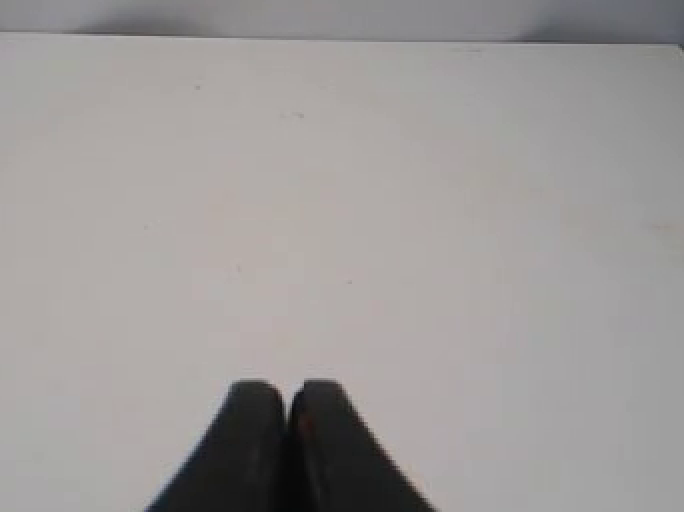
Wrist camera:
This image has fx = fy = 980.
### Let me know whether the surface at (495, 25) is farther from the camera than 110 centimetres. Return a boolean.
false

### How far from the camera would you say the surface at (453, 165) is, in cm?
57.5 centimetres

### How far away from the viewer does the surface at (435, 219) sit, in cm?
52.3 centimetres

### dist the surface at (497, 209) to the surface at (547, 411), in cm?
15.9 centimetres

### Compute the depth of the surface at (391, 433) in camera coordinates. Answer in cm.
38.6 centimetres

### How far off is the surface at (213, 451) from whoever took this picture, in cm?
9.7 centimetres

